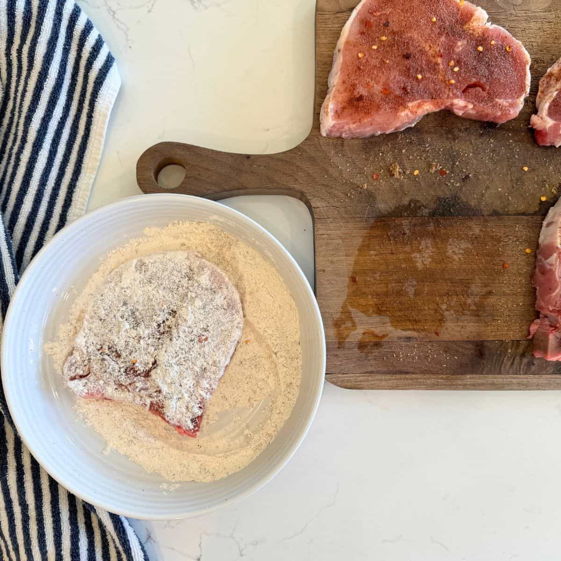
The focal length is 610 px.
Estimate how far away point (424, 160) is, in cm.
44.1
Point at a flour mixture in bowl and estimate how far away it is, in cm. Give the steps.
Pixel: (161, 339)
Edges: (165, 229), (204, 480)
Apparent span = √((204 − 165)² + (480 − 229)²) = 254 px
Actual span ≈ 17.8 cm
Depth = focal length × actual span ÷ apparent span = 610 × 17.8 ÷ 254 = 42.7 cm
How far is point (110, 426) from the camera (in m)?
0.431
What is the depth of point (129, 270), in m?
0.420
